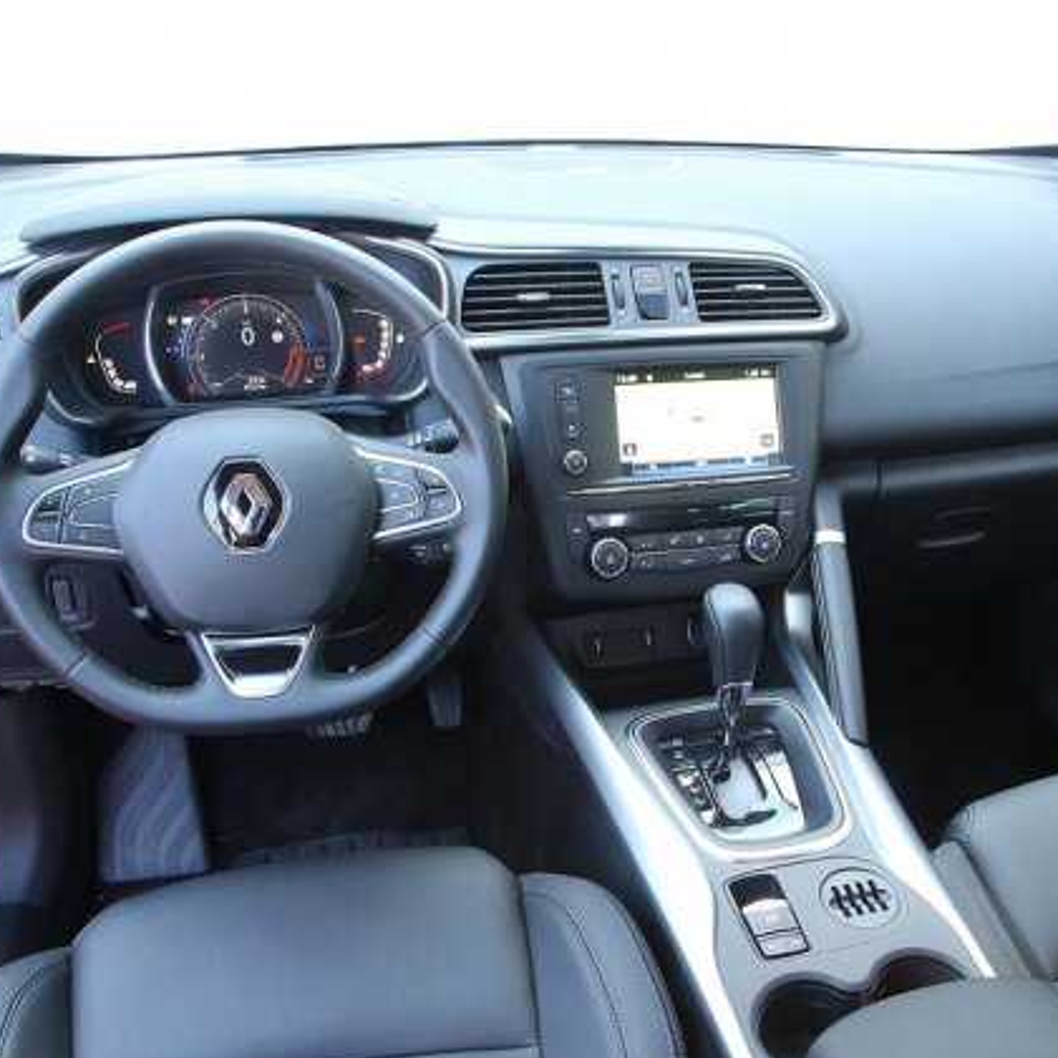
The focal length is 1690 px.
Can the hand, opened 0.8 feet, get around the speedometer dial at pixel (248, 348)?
Yes

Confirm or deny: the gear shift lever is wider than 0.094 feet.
Yes

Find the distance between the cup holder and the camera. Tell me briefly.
Around 4.1 feet.

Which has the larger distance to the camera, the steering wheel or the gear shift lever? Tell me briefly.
The gear shift lever is further away.

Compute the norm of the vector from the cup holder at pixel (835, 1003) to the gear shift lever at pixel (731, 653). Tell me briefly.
roughly 1.0 feet

